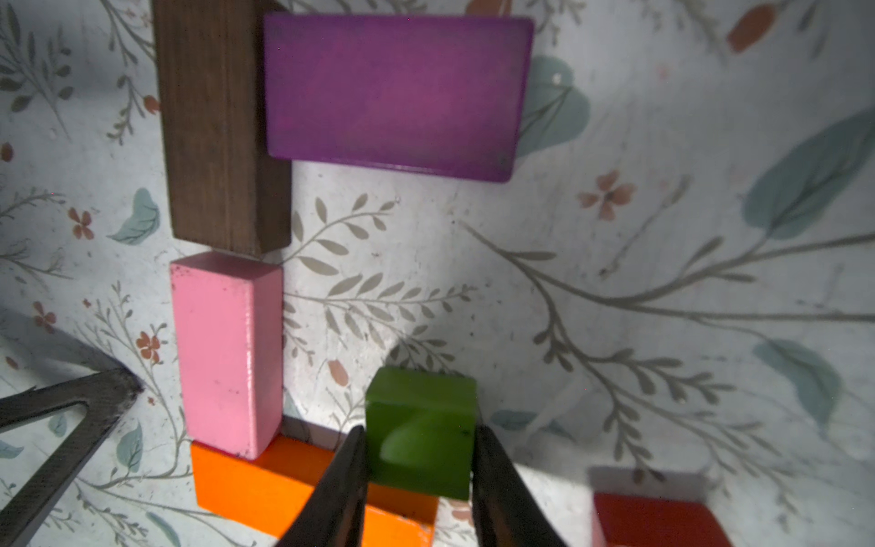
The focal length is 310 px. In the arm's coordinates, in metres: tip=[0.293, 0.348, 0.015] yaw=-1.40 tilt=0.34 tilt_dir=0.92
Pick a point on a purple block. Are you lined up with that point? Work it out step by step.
Purple block: at (397, 95)
Where the gripper would land: (425, 443)
Error right in the picture: about -0.004 m
Error up in the picture: about 0.090 m
Picture right, in the arm's axes = (cos(yaw), sin(yaw)) = (cos(-1.40), sin(-1.40)) = (0.170, -0.985)
Picture up, in the arm's axes = (-sin(yaw), cos(yaw)) = (0.985, 0.170)
Move = error right * picture right + error up * picture up = -0.004 * (0.170, -0.985) + 0.090 * (0.985, 0.170) = (0.088, 0.019) m
Target = tip + move = (0.293, 0.348) + (0.088, 0.019) = (0.381, 0.367) m
Length of the move = sqrt(0.088^2 + 0.019^2) = 0.090 m
Lined up (within 0.02 m)? 0.090 >= 0.02, so no
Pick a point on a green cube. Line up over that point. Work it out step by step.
Green cube: at (421, 406)
Where the gripper would land: (425, 443)
Error right in the picture: about 0.001 m
Error up in the picture: about 0.019 m
Picture right, in the arm's axes = (cos(yaw), sin(yaw)) = (cos(-1.40), sin(-1.40)) = (0.170, -0.985)
Picture up, in the arm's axes = (-sin(yaw), cos(yaw)) = (0.985, 0.170)
Move = error right * picture right + error up * picture up = 0.001 * (0.170, -0.985) + 0.019 * (0.985, 0.170) = (0.019, 0.002) m
Target = tip + move = (0.293, 0.348) + (0.019, 0.002) = (0.312, 0.350) m
Length of the move = sqrt(0.019^2 + 0.002^2) = 0.019 m
Already lined up (within 0.02 m)? 0.019 < 0.02, so yes
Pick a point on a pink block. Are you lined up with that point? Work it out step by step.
Pink block: at (221, 350)
Where the gripper would land: (425, 443)
Error right in the picture: about -0.062 m
Error up in the picture: about 0.027 m
Picture right, in the arm's axes = (cos(yaw), sin(yaw)) = (cos(-1.40), sin(-1.40)) = (0.170, -0.985)
Picture up, in the arm's axes = (-sin(yaw), cos(yaw)) = (0.985, 0.170)
Move = error right * picture right + error up * picture up = -0.062 * (0.170, -0.985) + 0.027 * (0.985, 0.170) = (0.016, 0.066) m
Target = tip + move = (0.293, 0.348) + (0.016, 0.066) = (0.309, 0.414) m
Length of the move = sqrt(0.016^2 + 0.066^2) = 0.068 m
Lined up (within 0.02 m)? 0.068 >= 0.02, so no
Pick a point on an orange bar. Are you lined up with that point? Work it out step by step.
Orange bar: at (265, 487)
Where the gripper would land: (425, 443)
Error right in the picture: about -0.054 m
Error up in the picture: about -0.021 m
Picture right, in the arm's axes = (cos(yaw), sin(yaw)) = (cos(-1.40), sin(-1.40)) = (0.170, -0.985)
Picture up, in the arm's axes = (-sin(yaw), cos(yaw)) = (0.985, 0.170)
Move = error right * picture right + error up * picture up = -0.054 * (0.170, -0.985) + (-0.021) * (0.985, 0.170) = (-0.030, 0.050) m
Target = tip + move = (0.293, 0.348) + (-0.030, 0.050) = (0.263, 0.398) m
Length of the move = sqrt((-0.030)^2 + 0.050^2) = 0.058 m
Lined up (within 0.02 m)? 0.058 >= 0.02, so no
